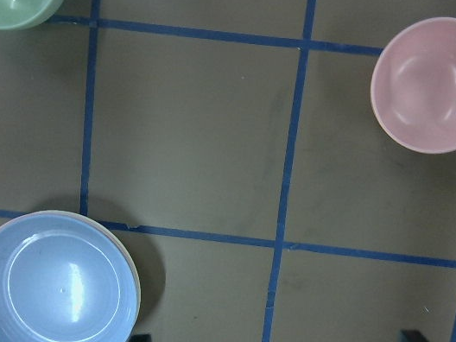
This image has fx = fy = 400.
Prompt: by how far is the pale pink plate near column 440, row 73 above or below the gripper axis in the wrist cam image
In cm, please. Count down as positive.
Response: -16.2

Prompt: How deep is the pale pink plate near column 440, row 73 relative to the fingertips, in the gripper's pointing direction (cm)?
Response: 30.5

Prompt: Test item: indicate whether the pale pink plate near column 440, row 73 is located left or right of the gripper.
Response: right

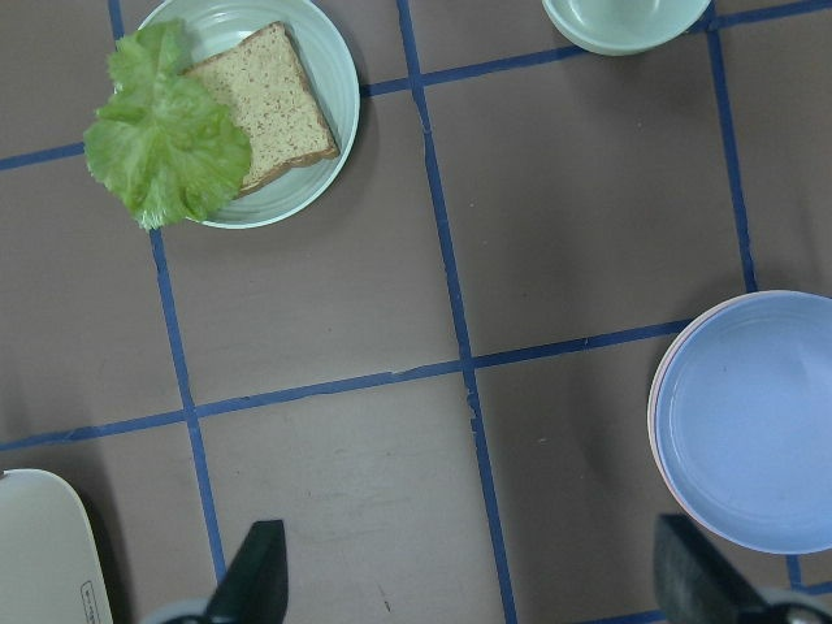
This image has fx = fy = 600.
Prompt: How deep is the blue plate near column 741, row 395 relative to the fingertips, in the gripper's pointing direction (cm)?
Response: 33.6

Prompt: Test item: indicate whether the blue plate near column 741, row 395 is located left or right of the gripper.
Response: right

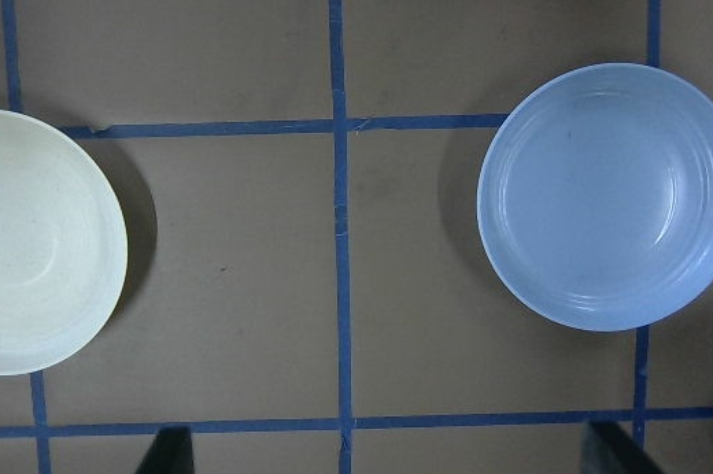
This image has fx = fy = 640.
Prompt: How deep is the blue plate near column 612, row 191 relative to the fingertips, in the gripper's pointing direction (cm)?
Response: 33.8

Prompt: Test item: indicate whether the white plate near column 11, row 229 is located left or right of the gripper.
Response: left

